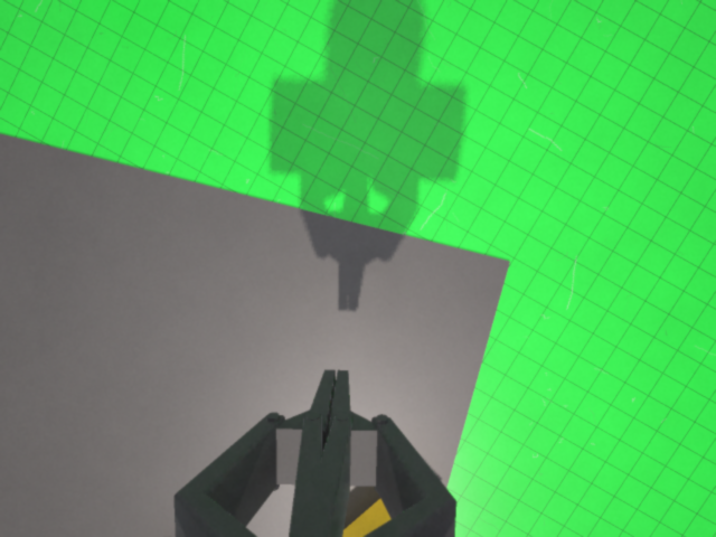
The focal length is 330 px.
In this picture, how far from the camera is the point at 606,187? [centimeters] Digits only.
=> 21.8
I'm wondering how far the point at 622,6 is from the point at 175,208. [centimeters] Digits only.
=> 32.4
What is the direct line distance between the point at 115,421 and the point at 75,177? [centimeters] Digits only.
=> 17.5
